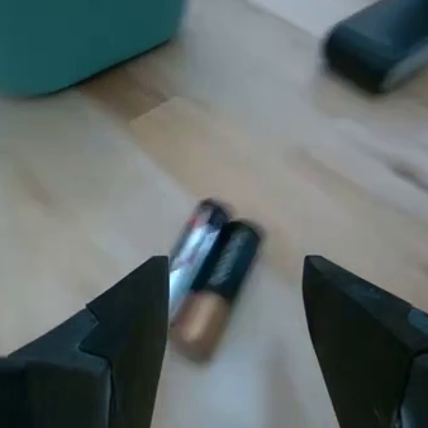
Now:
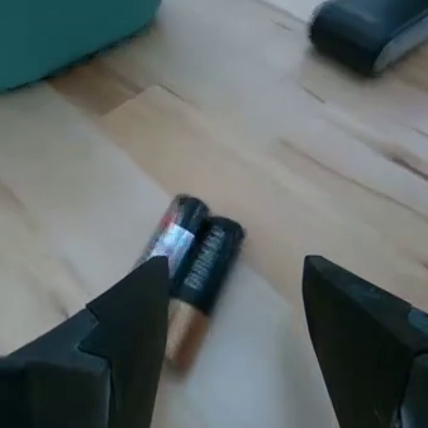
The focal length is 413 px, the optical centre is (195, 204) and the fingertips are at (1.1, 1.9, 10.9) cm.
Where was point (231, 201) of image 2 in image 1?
[251, 205]
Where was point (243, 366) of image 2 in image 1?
[260, 355]
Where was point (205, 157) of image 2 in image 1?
[227, 163]
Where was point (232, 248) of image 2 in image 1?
[254, 248]
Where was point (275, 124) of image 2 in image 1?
[290, 135]
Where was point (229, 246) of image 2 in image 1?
[251, 246]
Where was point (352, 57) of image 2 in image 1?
[362, 75]
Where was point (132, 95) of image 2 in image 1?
[157, 104]
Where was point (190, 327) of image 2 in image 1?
[213, 317]
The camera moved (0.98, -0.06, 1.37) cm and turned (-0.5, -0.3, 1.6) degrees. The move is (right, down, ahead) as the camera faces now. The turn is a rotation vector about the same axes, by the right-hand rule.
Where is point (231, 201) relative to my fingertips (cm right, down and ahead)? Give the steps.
Match in image 1: (251, 205)
Lens distortion: small
With the camera's turn undone = (251, 205) rotated by (0.5, 0.3, -1.6) degrees = (253, 200)
Disparity in x = 253 - 231 = 22 px
Pixels from centre = 253 - 195 = 58 px
Depth = (focal length × move right - pixels from centre × move ahead) / disparity = (413 × 0.98 - 58 × 1.37) / 22 = (404.74 - 79.46) / 22 = 325.28 / 22 = 14.8 cm
Right of the camera = (x - centre x) × depth / focal length = (231 - 195) × 14.8 / 413 = 1.3 cm
Down from the camera = (y - centre y) × depth / focal length = (201 - 204) × 14.8 / 413 = -0.1 cm
Offset = (right, down, depth) - fingertips = (1.3, -0.1, 14.8) - (1.1, 1.9, 10.9) = (0.2, -2.0, 3.9) cm
Between the fingers? no
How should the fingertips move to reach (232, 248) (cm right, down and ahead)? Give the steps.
Match in image 1: (254, 248)
Lens distortion: small
With the camera's turn undone = (254, 248) rotated by (0.5, 0.3, -1.6) degrees = (257, 243)
Disparity in x = 257 - 232 = 25 px
Pixels from centre = 257 - 195 = 62 px
Depth = (focal length × move right - pixels from centre × move ahead) / disparity = (413 × 0.98 - 62 × 1.37) / 25 = (404.74 - 84.94) / 25 = 319.8 / 25 = 12.8 cm
Right of the camera = (x - centre x) × depth / focal length = (232 - 195) × 12.8 / 413 = 1.1 cm
Down from the camera = (y - centre y) × depth / focal length = (248 - 204) × 12.8 / 413 = 1.4 cm
Offset = (right, down, depth) - fingertips = (1.1, 1.4, 12.8) - (1.1, 1.9, 10.9) = (0.0, -0.5, 1.9) cm
Between the fingers? no
